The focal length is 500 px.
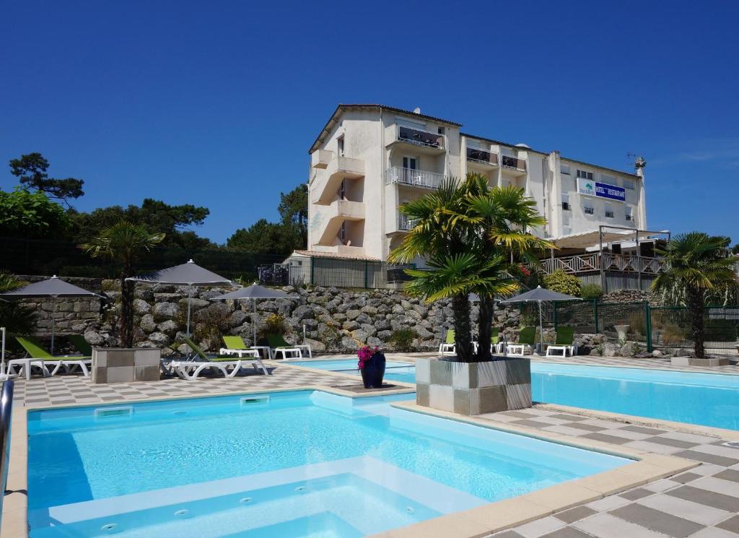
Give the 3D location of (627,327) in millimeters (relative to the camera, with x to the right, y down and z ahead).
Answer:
(9496, 2152, 18484)

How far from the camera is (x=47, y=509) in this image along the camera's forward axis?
4023 mm

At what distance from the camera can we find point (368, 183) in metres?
29.5

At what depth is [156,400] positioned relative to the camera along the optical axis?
27.4 ft

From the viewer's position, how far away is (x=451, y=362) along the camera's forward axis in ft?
22.4

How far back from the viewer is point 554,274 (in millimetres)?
24297

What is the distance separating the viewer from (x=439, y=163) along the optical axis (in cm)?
3058

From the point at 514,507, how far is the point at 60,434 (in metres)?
6.18

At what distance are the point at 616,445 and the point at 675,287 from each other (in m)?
16.5

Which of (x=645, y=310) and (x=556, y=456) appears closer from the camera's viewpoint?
(x=556, y=456)

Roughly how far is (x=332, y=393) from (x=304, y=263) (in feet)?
43.7

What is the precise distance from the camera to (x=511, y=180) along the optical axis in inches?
1336

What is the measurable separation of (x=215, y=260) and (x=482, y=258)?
15.9m

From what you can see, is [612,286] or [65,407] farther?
[612,286]

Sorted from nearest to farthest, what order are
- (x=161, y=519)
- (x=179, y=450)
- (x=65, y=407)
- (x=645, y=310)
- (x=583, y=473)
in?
(x=161, y=519) < (x=583, y=473) < (x=179, y=450) < (x=65, y=407) < (x=645, y=310)

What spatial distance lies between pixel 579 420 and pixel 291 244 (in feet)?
110

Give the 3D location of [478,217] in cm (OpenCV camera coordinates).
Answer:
(146, -69, 673)

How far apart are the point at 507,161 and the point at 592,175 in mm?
8398

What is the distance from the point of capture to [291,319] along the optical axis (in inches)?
768

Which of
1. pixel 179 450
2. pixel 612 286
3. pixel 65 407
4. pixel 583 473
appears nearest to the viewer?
pixel 583 473

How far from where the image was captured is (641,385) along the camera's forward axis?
11.3 m

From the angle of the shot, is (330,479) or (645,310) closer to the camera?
(330,479)

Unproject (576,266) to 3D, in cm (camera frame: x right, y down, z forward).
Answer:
(1057, -15, 2567)
